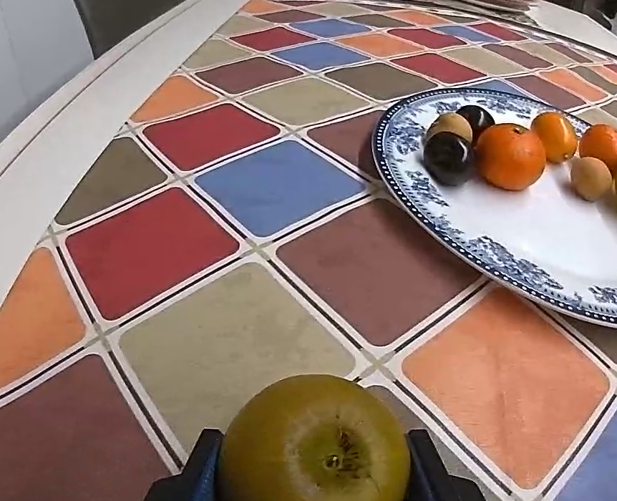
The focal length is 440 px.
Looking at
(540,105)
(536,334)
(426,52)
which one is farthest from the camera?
(426,52)

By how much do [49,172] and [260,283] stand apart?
0.578 feet

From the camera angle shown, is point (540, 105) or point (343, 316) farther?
point (540, 105)

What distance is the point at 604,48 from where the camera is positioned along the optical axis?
603 mm

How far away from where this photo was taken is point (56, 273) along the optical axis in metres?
0.183

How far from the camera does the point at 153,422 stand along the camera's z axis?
133 mm

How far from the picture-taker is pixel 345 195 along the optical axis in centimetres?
22.1

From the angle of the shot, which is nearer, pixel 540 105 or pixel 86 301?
pixel 86 301

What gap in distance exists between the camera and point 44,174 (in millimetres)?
246

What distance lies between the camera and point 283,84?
1.060 feet

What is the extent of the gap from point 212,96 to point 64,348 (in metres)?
0.220

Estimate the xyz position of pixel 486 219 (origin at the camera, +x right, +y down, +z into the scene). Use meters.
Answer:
(0.087, -0.018, 0.205)

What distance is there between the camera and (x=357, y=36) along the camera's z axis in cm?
42.8

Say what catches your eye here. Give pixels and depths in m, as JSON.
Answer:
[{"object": "green-yellow apple", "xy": [314, 469], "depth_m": 0.083}, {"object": "checked tablecloth", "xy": [190, 229], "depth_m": 0.202}]

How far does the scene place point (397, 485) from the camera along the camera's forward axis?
0.291ft

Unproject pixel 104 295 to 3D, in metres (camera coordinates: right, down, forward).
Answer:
(-0.087, 0.016, 0.174)

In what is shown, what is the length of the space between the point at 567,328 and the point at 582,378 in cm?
2.5

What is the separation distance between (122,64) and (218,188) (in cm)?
26.5
